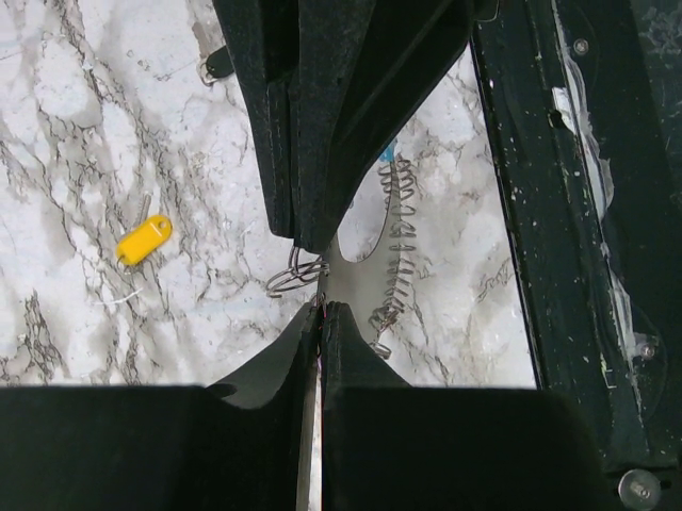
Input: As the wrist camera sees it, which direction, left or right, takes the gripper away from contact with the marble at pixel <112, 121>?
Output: Right
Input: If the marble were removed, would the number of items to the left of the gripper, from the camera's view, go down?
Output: Yes
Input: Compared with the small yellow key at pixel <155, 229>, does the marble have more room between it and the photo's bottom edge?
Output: Yes
